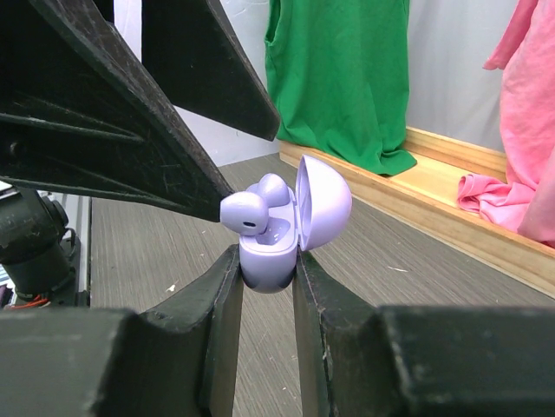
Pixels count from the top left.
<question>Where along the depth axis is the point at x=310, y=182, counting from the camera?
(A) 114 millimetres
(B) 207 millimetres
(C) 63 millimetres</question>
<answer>A</answer>
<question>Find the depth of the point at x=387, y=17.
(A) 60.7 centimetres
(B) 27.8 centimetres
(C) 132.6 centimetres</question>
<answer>A</answer>
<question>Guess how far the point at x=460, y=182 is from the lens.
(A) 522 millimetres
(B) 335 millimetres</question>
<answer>A</answer>
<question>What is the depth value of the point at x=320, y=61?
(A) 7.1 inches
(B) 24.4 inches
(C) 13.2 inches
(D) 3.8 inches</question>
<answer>B</answer>
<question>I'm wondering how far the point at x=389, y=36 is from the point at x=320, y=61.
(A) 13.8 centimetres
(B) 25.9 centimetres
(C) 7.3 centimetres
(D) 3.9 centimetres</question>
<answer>A</answer>
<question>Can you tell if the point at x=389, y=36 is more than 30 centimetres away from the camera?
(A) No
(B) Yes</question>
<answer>B</answer>
